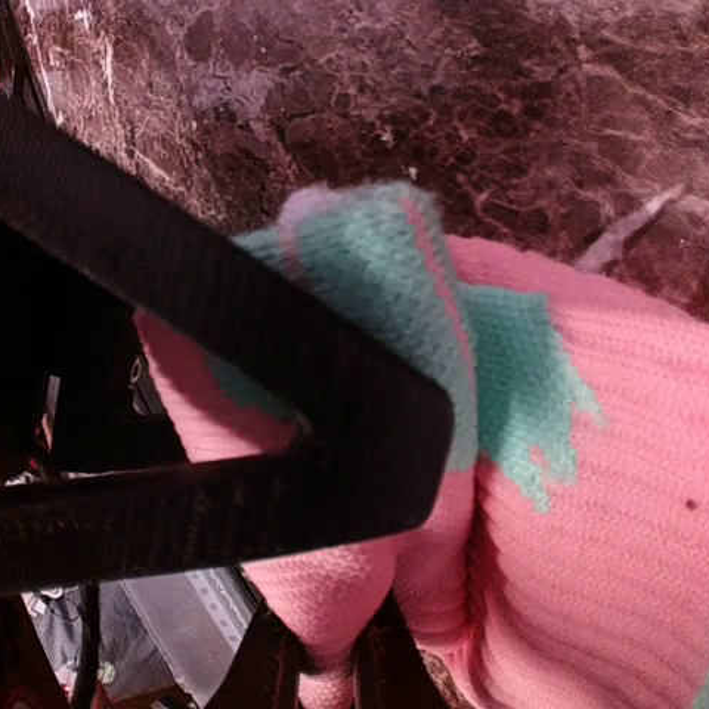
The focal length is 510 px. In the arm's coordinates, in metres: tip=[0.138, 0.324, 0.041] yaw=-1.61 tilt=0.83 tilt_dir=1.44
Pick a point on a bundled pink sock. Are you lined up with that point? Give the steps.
Bundled pink sock: at (609, 554)
Going straight down, the gripper lands at: (424, 538)
Gap right in the picture ≈ 0.043 m
Gap up in the picture ≈ 0.034 m (measured in the arm's xy plane; from this camera angle, the point appears below the landing spot)
Picture right, in the arm's axes = (cos(yaw), sin(yaw)) = (cos(-1.61), sin(-1.61)) = (-0.039, -0.999)
Picture up, in the arm's axes = (-sin(yaw), cos(yaw)) = (0.999, -0.039)
Move = gap right × picture right + gap up × picture up = 0.043 × (-0.039, -0.999) + 0.034 × (0.999, -0.039) = (0.032, -0.044) m
New position = tip + move = (0.138, 0.324) + (0.032, -0.044) = (0.170, 0.280) m
Distance to move = √(0.032² + (-0.044)²) = 0.054 m
Lined up (within 0.02 m)? 0.054 ≥ 0.02, so no
